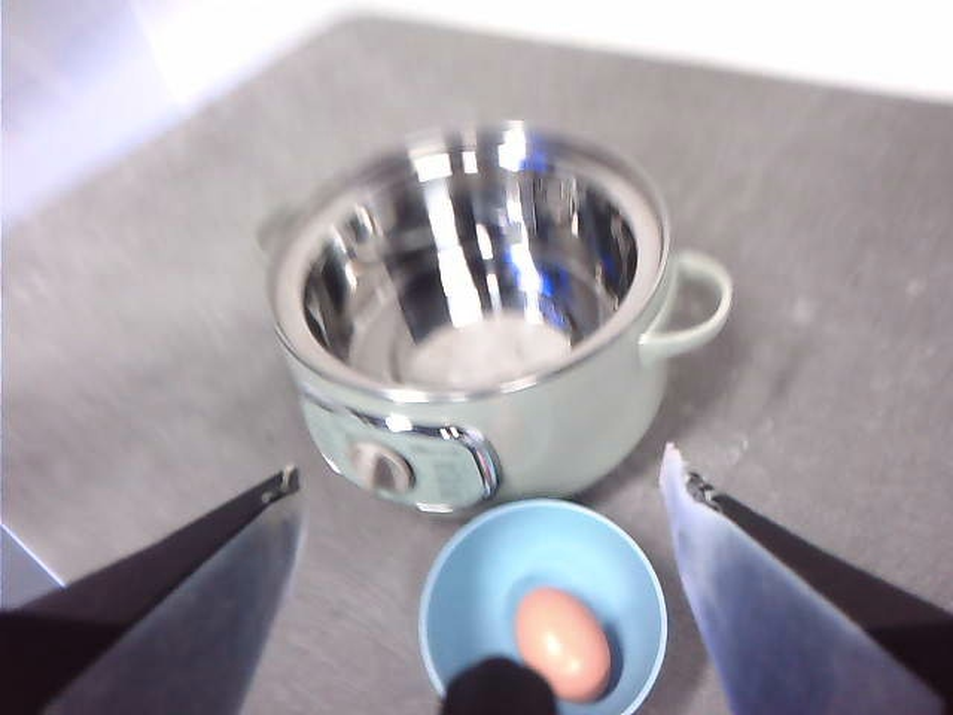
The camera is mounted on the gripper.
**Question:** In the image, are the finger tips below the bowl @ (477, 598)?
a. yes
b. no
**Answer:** b. no

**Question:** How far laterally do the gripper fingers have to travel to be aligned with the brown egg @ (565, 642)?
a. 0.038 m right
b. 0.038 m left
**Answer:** a. 0.038 m right

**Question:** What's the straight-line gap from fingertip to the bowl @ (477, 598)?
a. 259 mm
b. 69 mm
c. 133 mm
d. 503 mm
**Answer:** a. 259 mm

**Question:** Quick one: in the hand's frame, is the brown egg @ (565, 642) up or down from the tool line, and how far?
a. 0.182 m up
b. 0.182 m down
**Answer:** b. 0.182 m down

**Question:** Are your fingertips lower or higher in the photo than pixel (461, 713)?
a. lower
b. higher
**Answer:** b. higher

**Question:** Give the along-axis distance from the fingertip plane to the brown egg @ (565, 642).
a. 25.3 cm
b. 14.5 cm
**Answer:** b. 14.5 cm

